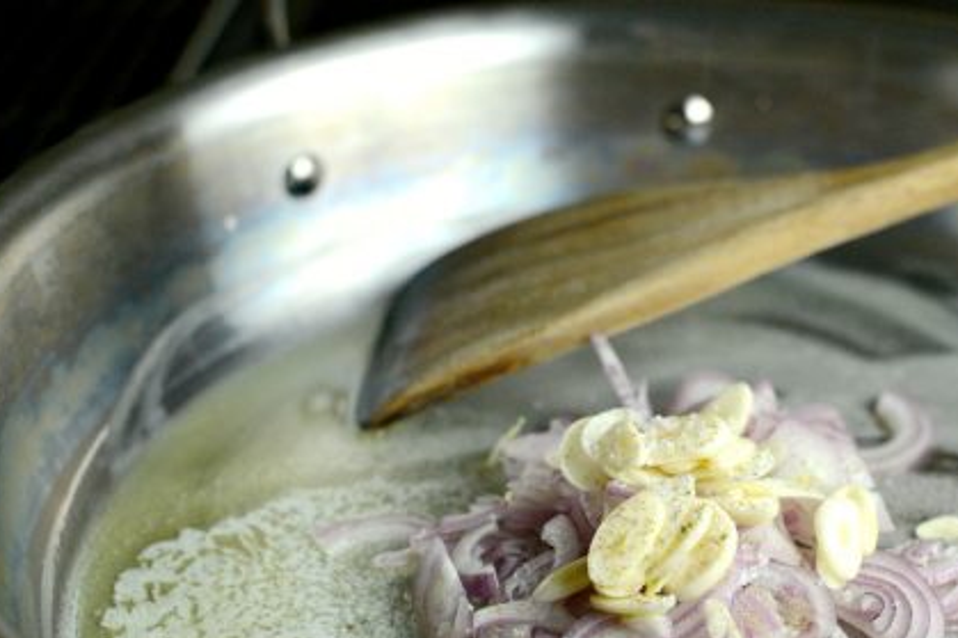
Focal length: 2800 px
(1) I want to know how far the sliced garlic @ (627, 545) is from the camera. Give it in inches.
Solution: 18
